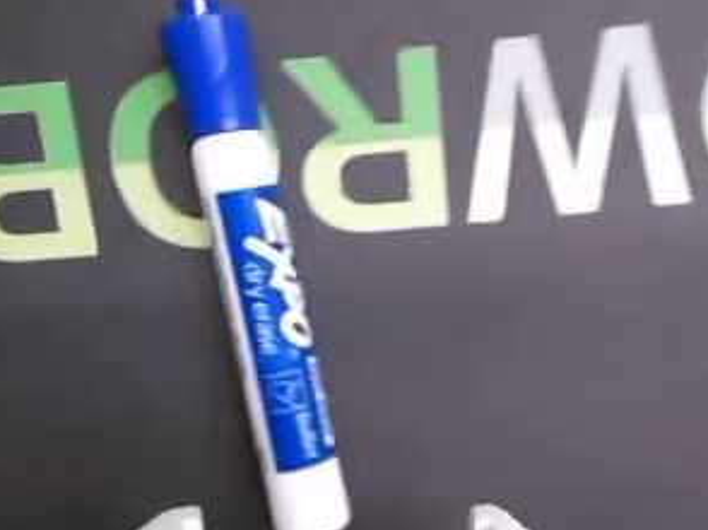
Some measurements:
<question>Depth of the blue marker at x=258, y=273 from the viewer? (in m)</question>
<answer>~0.185 m</answer>
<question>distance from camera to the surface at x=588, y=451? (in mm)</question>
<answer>~198 mm</answer>
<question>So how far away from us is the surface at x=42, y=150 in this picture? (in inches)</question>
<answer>~8.1 in</answer>
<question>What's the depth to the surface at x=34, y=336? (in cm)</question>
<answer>~20.9 cm</answer>
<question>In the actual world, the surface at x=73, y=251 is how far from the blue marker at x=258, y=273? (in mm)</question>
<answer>~51 mm</answer>
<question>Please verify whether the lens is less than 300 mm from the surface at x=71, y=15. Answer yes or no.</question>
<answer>yes</answer>
